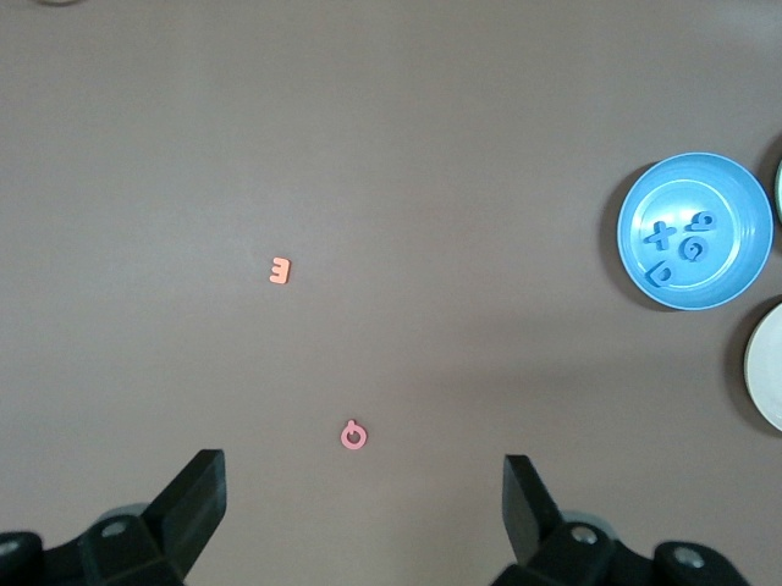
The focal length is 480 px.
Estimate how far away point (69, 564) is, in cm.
10.1
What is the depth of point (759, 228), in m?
0.592
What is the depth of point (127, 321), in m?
0.618
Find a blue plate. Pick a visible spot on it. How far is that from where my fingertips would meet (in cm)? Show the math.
Where the fingertips would meet: pixel (365, 477), depth ~ 16.4 cm
Blue plate: pixel (697, 222), depth ~ 60.6 cm
Ahead = object depth - fingertip depth = 60.6 - 16.4 = 44.2 cm
Right of the fingertips ~ 40.0 cm
Down from the fingertips ~ -16.0 cm
Straight-line distance = sqrt(ahead**2 + right**2 + down**2) = sqrt(44.2**2 + 40.0**2 + (-16.0)**2) = 61.7 cm
